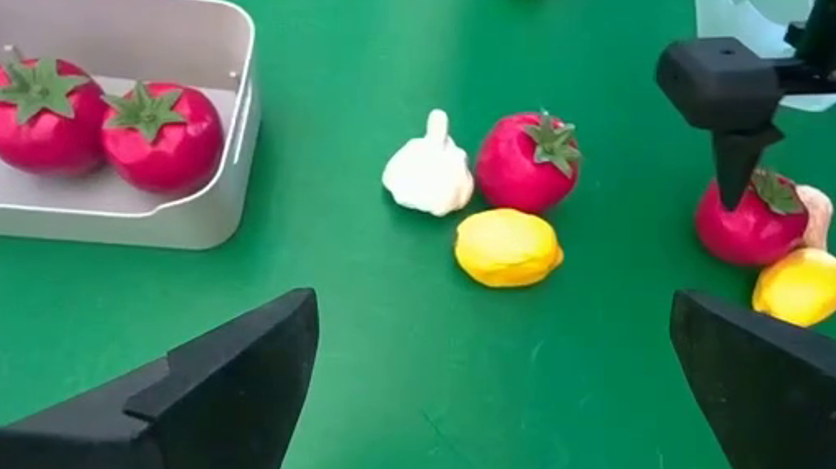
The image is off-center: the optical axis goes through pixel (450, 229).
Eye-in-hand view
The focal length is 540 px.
Q1. Estimate the offset from the camera to the garlic bulb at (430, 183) in centimetres, expressed along x right, y down, z forward.
A1. (-1.3, -3.0, 34.7)

Q2. How far and in which direction is the lemon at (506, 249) from the gripper's fingertips? Give it as x, y, z in centimetres using camera axes x right, y down, z forward.
A2. (2.4, -0.7, 21.9)

